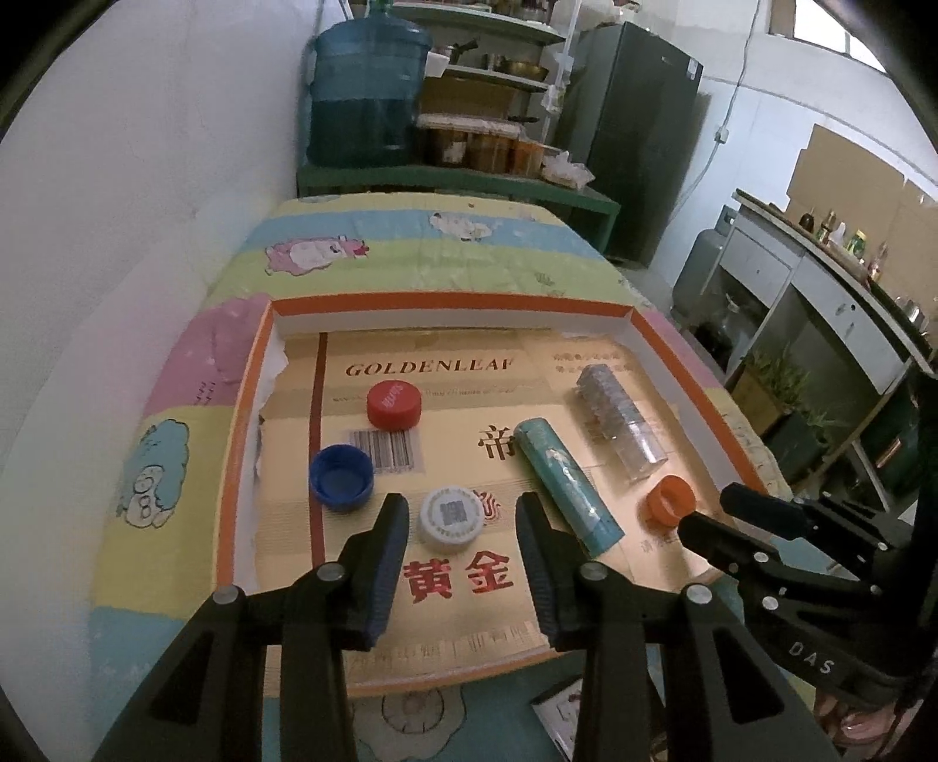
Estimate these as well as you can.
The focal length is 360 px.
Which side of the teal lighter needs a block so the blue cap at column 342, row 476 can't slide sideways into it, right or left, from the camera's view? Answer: left
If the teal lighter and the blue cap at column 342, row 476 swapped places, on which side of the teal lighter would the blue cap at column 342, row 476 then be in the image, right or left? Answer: right
